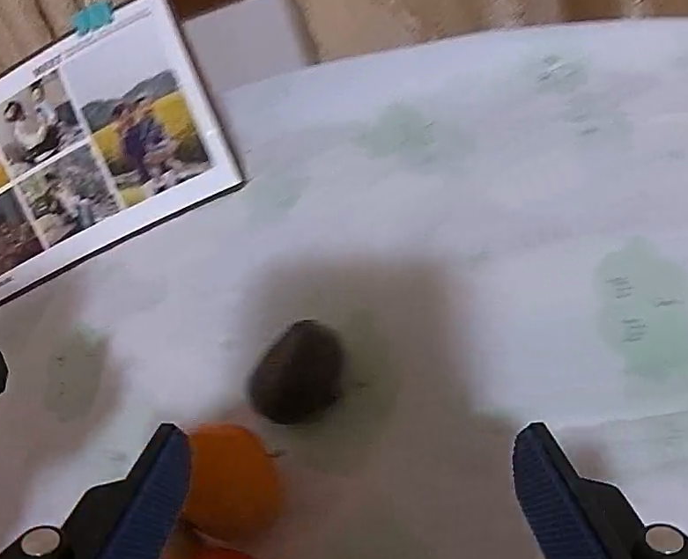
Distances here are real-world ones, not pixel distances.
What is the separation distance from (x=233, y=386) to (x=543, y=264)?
0.140 m

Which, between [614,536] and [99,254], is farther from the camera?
[99,254]

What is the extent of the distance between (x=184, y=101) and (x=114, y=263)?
0.112 metres

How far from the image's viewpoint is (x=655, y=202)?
0.728ft

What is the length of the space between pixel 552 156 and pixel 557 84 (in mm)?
86

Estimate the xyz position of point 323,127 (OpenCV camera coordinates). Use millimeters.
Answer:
(-14, -106, 366)

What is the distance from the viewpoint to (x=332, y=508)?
0.553ft

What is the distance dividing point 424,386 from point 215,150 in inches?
8.47

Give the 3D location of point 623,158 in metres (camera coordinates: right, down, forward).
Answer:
(0.145, -0.064, 0.250)

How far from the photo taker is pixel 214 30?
661 millimetres

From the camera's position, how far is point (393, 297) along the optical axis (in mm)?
231

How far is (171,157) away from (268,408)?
20.4cm

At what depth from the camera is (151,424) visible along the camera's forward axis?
21.9cm

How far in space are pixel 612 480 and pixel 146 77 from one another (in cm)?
32.5

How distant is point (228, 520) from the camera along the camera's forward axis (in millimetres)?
152

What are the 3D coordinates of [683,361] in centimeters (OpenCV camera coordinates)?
(12.1, 2.8, 16.4)

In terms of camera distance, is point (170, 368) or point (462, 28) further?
point (462, 28)

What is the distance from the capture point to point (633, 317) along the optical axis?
184 mm

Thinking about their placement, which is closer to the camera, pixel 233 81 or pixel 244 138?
pixel 244 138

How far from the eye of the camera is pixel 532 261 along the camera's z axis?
0.221m

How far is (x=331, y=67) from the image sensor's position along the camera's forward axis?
1.244 ft

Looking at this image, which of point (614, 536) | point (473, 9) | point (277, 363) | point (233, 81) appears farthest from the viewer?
point (233, 81)

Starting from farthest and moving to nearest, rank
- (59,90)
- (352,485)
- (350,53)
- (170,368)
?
(350,53) → (59,90) → (170,368) → (352,485)
